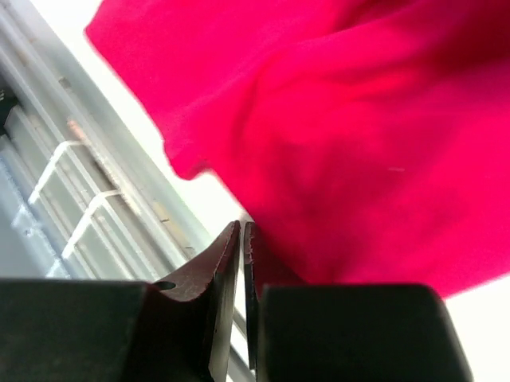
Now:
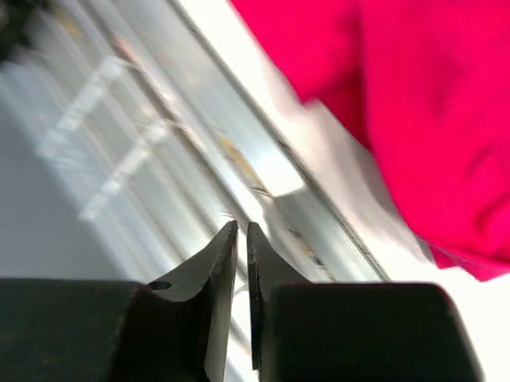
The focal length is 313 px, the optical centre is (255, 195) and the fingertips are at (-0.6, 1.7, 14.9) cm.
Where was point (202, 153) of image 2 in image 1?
[138, 217]
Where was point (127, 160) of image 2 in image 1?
[79, 228]
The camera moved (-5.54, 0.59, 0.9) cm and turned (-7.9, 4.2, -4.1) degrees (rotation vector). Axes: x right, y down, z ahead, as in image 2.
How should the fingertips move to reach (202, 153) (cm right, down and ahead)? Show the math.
Match in image 1: (138, 217)
Lens distortion: small
Corrected for the turn = (138, 217) rotated by (7.9, -4.2, 4.1) degrees = (111, 164)
Shift in x = 111 − 202 = -91 px
Pixels from centre = 111 − 255 = -144 px
Depth = (focal length × move right − pixels from centre × move ahead) / shift = (313 × (-5.54) − (-144) × 0.9) / (-91) = (-1734.02 − (-129.6)) / (-91) = -1604.42 / (-91) = 17.6 cm
Right of the camera = (x − centre x) × depth / focal length = (202 − 255) × 17.6 / 313 = -3.0 cm
Down from the camera = (y − centre y) × depth / focal length = (153 − 195) × 17.6 / 313 = -2.4 cm
From the fingertips = (right, down, depth) − fingertips = (-3.0, -2.4, 17.6) − (-0.6, 1.7, 14.9) = (-2.4, -4.1, 2.7) cm
Would the fingertips close on that exact spot? no
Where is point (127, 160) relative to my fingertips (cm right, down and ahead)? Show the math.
Match in image 1: (79, 228)
Lens distortion: small
Corrected for the turn = (79, 228) rotated by (7.9, -4.2, 4.1) degrees = (47, 171)
Shift in x = 47 − 127 = -80 px
Pixels from centre = 47 − 255 = -208 px
Depth = (focal length × move right − pixels from centre × move ahead) / shift = (313 × (-5.54) − (-208) × 0.9) / (-80) = (-1734.02 − (-187.2)) / (-80) = -1546.82 / (-80) = 19.3 cm
Right of the camera = (x − centre x) × depth / focal length = (127 − 255) × 19.3 / 313 = -7.9 cm
Down from the camera = (y − centre y) × depth / focal length = (160 − 195) × 19.3 / 313 = -2.2 cm
From the fingertips = (right, down, depth) − fingertips = (-7.9, -2.2, 19.3) − (-0.6, 1.7, 14.9) = (-7.3, -3.9, 4.4) cm
Would the fingertips close on that exact spot? no
